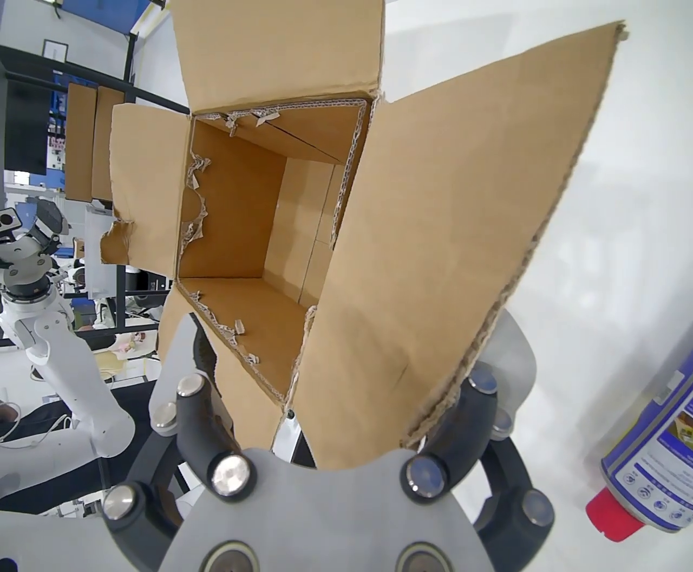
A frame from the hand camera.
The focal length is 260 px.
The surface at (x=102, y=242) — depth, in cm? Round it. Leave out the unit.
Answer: 36
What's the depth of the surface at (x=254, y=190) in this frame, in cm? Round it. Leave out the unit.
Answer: 43
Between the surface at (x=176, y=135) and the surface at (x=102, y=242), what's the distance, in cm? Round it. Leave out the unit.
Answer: 19
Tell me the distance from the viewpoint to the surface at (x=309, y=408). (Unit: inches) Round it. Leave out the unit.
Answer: 8
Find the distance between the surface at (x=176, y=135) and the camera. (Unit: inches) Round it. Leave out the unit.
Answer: 13
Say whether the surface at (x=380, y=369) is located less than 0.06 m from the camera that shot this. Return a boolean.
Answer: False
